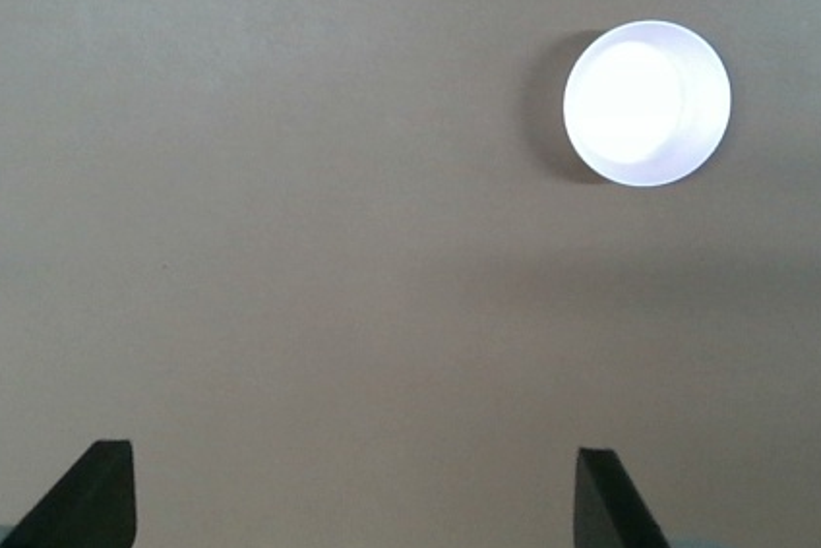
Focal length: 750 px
the white bowl - width: 122 millimeters
the white bowl depth value: 585 millimeters
